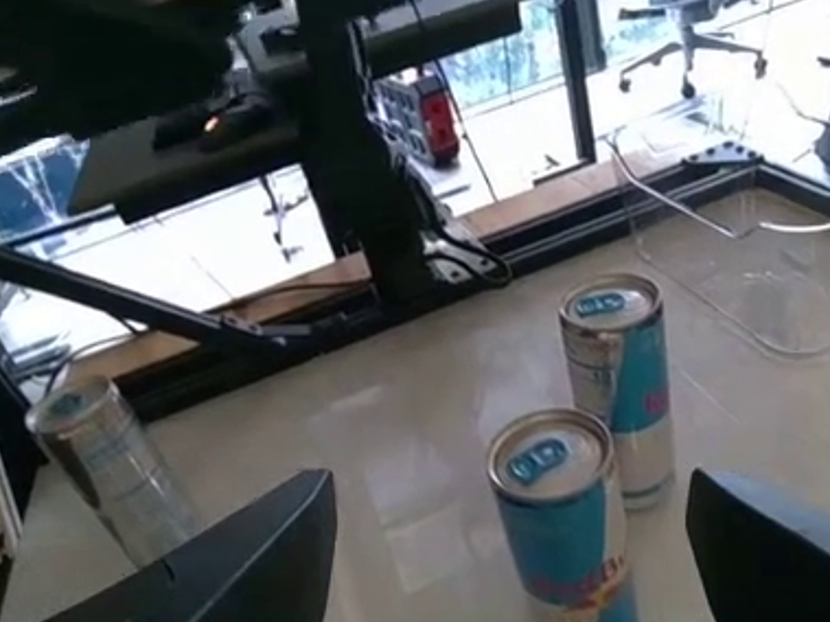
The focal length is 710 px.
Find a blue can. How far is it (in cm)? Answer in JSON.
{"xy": [555, 480], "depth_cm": 27.7}
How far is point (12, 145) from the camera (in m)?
0.232
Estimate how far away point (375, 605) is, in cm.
41.7
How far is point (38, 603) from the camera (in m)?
0.486
